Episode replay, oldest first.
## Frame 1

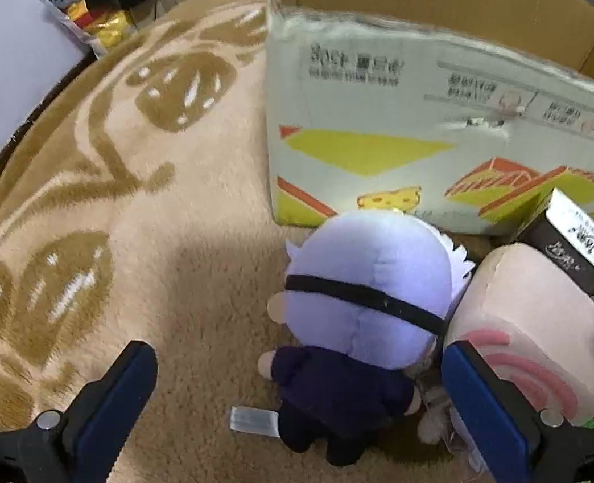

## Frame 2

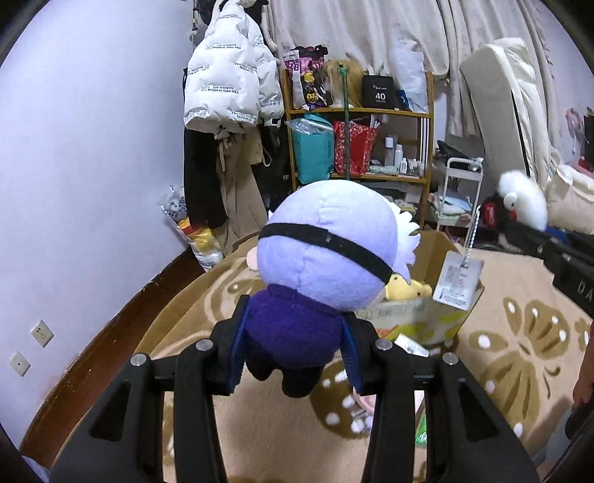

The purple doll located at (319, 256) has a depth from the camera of 0.084 m.
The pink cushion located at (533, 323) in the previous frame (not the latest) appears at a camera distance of 0.104 m.
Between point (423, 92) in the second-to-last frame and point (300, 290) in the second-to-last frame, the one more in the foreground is point (423, 92) in the second-to-last frame.
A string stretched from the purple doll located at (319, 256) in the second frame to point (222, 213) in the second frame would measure 1.063 m.
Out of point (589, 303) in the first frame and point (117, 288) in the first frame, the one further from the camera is point (117, 288) in the first frame.
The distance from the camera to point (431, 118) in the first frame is 0.103 m.
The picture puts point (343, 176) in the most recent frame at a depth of 1.048 m.
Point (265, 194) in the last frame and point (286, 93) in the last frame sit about 0.524 m from each other.
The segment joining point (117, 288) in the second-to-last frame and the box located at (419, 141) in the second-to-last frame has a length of 0.159 m.
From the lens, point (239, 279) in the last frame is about 0.463 m away.
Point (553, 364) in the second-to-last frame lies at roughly 0.096 m from the camera.
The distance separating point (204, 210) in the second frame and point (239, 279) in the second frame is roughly 0.659 m.
